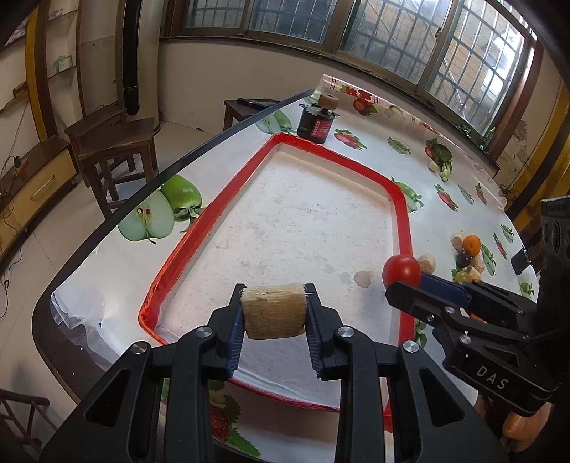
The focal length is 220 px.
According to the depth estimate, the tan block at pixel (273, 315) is 10.1 cm from the camera.
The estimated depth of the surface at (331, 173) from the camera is 30.9 cm.
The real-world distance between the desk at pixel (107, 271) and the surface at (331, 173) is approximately 30.3 cm.
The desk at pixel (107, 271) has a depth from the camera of 14.1 cm.
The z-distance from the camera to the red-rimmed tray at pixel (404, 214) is 25.4 cm.
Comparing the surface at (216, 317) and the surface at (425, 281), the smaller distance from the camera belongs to the surface at (216, 317).
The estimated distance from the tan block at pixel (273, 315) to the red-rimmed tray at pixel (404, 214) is 24.0 cm.
